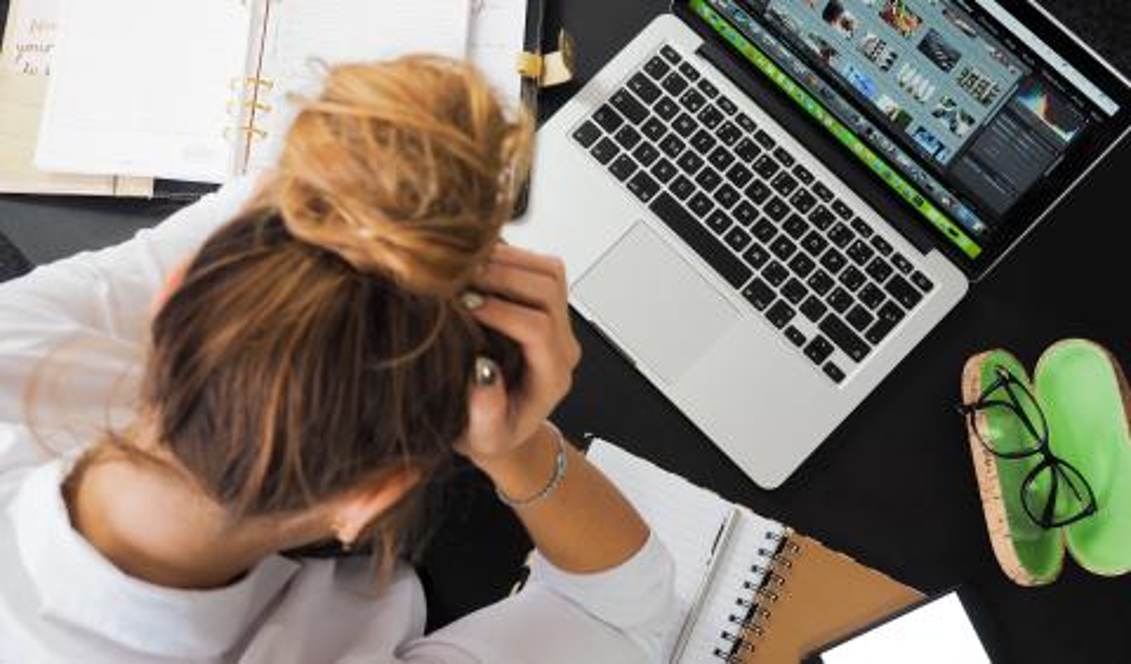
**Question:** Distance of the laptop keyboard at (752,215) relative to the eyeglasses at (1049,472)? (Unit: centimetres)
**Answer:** About 29.1 cm.

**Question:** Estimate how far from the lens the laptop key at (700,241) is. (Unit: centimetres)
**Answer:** About 114.1 cm.

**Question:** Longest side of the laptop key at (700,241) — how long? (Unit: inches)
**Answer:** About 3.6 in.

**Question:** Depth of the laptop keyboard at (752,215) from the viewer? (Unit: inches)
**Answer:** About 45.0 in.

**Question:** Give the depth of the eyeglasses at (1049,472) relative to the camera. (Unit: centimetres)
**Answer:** About 111.4 cm.

